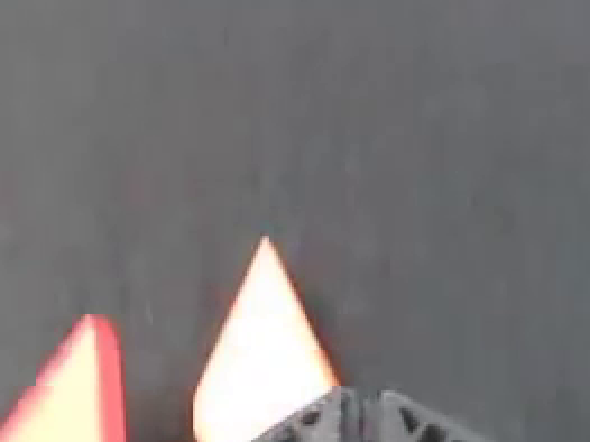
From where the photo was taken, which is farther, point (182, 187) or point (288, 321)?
point (182, 187)

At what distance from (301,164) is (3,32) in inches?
2.97

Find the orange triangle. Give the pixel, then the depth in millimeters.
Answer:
(263, 357), 188 millimeters

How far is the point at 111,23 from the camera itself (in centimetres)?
24.0

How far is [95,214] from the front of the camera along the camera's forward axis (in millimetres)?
214

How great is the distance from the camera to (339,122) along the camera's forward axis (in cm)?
22.2

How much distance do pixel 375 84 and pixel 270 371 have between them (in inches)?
2.91

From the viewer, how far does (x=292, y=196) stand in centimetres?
21.3

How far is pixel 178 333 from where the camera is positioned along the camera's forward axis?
19.9 centimetres

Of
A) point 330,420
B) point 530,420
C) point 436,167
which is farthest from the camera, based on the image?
point 436,167

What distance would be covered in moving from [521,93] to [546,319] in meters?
0.06

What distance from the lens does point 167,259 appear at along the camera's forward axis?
20.7cm

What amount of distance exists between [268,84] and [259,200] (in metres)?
0.03

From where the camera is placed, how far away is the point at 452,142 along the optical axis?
0.714ft

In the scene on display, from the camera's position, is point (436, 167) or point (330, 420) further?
point (436, 167)

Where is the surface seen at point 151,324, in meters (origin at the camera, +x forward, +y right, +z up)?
(0.200, -0.027, -0.020)

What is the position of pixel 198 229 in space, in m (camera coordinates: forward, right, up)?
(0.210, -0.019, -0.002)

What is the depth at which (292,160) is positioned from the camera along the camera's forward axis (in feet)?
0.71
